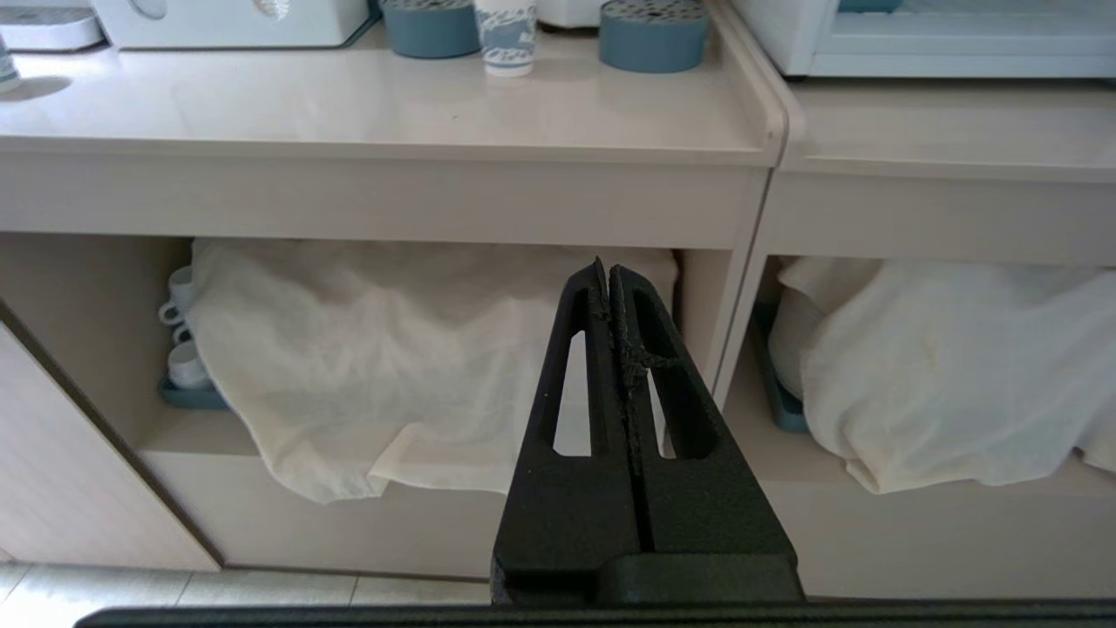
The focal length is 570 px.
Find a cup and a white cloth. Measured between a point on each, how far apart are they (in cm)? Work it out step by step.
Cup: at (517, 36), depth ≈ 57.0 cm
White cloth: at (370, 338), depth ≈ 77.6 cm
Difference in the image plane ≈ 38.0 cm
Depth difference = 77.6 − 57.0 = 20.6 cm
Distance = √(difference in the image plane² + depth difference²) = √(38.0² + 20.6²) = 43.2 cm
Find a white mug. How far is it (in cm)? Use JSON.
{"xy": [172, 312], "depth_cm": 87.2}
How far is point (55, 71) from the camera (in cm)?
61.5
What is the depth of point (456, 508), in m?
0.877
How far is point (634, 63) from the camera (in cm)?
60.4
